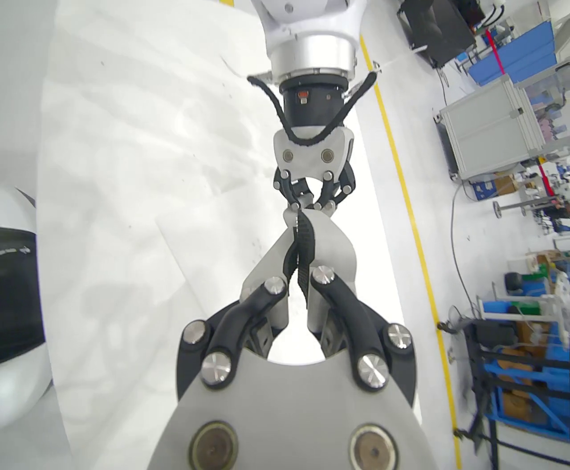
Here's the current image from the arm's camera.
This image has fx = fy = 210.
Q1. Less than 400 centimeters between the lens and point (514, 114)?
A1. Yep

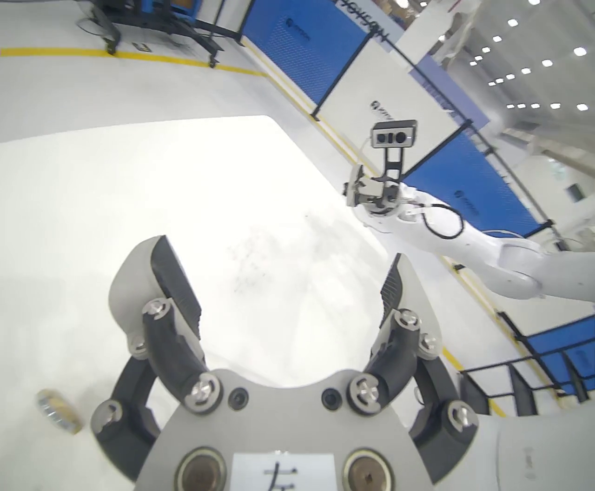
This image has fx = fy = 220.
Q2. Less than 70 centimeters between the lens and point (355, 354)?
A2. Yep

